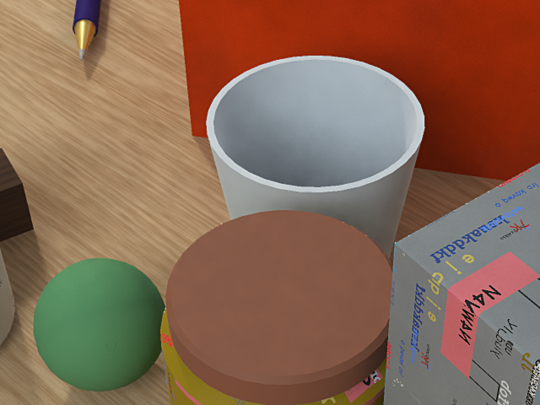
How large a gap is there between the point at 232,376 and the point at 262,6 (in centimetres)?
23.6

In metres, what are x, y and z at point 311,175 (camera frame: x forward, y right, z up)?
(0.525, 0.020, 0.013)

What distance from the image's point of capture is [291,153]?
51.6cm

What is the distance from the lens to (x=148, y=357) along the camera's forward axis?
0.456 meters

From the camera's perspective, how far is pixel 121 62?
659mm

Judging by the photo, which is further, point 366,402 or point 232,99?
point 232,99

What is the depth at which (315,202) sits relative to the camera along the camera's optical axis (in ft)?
1.411

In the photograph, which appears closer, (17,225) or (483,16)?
(483,16)

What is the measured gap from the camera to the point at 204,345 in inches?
14.30

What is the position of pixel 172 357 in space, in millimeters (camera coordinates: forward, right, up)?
(383, -34, -54)

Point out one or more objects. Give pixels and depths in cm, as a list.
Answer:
- jar (278, 314): 37.2 cm

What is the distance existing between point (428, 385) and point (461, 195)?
252mm

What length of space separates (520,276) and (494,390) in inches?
1.24

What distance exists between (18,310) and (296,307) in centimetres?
19.0

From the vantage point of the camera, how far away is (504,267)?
0.297 metres

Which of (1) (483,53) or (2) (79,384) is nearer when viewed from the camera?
(2) (79,384)

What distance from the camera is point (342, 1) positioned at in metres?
0.523

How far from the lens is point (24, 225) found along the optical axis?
55.1 centimetres
